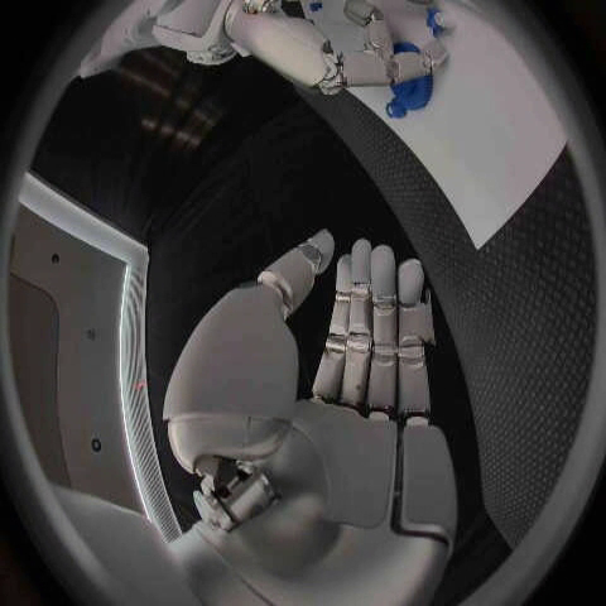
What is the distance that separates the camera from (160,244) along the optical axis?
137.4cm

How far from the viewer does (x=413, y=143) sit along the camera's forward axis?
0.156 m

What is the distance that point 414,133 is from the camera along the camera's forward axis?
143 mm

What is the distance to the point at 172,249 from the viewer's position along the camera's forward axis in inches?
51.18

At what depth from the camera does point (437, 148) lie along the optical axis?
12.3cm

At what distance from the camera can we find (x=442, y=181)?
5.61 inches

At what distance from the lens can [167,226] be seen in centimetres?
135.0

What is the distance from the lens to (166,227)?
1.358 m

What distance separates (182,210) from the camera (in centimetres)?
127.7
